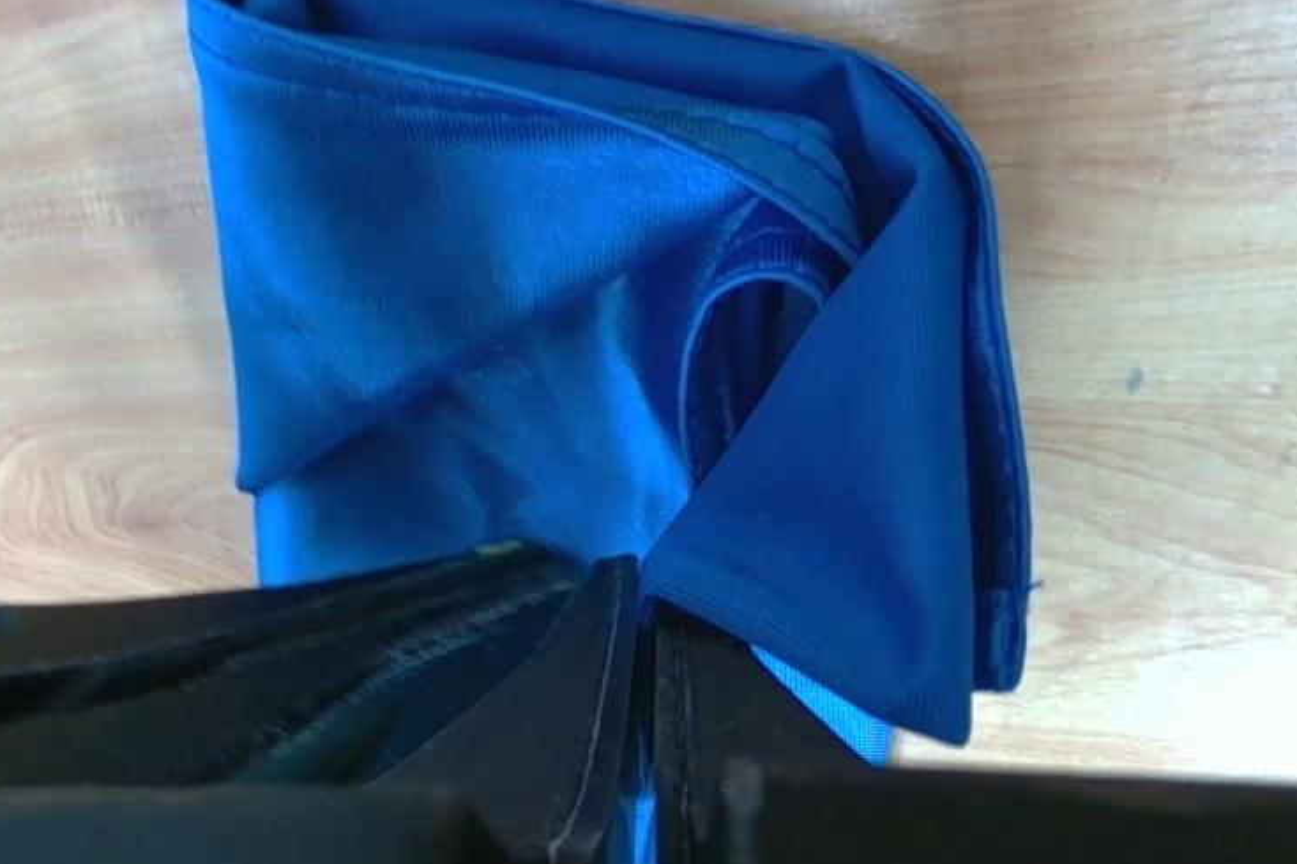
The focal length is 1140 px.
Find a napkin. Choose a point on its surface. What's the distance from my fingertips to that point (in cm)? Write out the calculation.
Where the fingertips would meet: pixel (639, 593), depth ≈ 14.9 cm
Napkin: pixel (538, 281), depth ≈ 14.8 cm
Ahead = object depth − fingertip depth = 14.8 − 14.9 = -0.1 cm
Right of the fingertips ≈ -1.3 cm
Down from the fingertips ≈ -4.0 cm
Straight-line distance = √(ahead² + right² + down²) = √((-0.1)² + (-1.3)² + (-4.0)²) = 4.2 cm
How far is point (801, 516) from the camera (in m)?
0.119
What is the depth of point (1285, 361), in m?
0.130
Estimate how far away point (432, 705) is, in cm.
14.4
